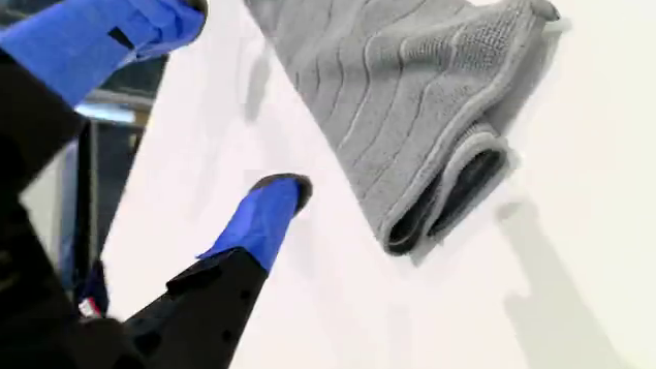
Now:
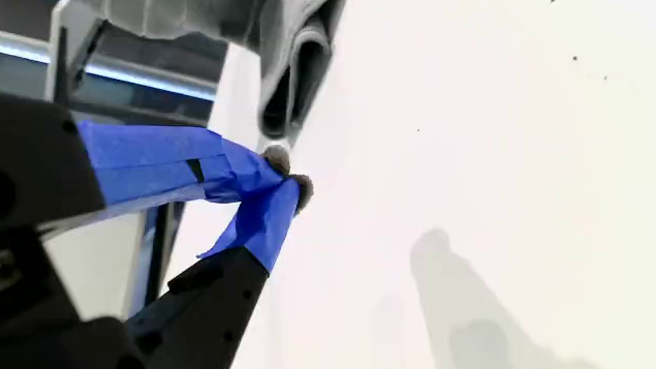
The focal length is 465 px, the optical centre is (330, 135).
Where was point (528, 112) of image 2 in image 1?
[631, 130]
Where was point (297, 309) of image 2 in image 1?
[354, 260]
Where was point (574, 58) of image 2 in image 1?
out of view
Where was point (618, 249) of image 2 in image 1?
out of view
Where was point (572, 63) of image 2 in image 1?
out of view
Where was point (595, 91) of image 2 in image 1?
out of view
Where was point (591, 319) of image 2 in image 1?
out of view
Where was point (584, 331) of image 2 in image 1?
out of view
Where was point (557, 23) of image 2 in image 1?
out of view
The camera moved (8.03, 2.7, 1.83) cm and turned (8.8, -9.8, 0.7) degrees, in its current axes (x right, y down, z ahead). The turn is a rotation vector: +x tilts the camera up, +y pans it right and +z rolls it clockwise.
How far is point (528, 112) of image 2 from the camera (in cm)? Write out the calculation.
Match in image 1: (631, 130)
Lens distortion: small
Corrected for the turn = (631, 130) rotated by (-8.8, 9.8, -0.7) degrees = (764, 202)
Parallax in x = 764 - 528 = 236 px
Pixels from centre = 764 - 330 = 434 px
Depth = (focal length * move right - pixels from centre * move ahead) / parallax = (465 * 8.03 - 434 * 1.83) / 236 = (3733.95 - 794.22) / 236 = 2939.73 / 236 = 12.5 cm
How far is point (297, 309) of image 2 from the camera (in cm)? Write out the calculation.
Match in image 1: (354, 260)
Lens distortion: small
Corrected for the turn = (354, 260) rotated by (-8.8, 9.8, -0.7) degrees = (441, 344)
Parallax in x = 441 - 297 = 144 px
Pixels from centre = 441 - 330 = 111 px
Depth = (focal length * move right - pixels from centre * move ahead) / parallax = (465 * 8.03 - 111 * 1.83) / 144 = (3733.95 - 203.13) / 144 = 3530.82 / 144 = 24.5 cm
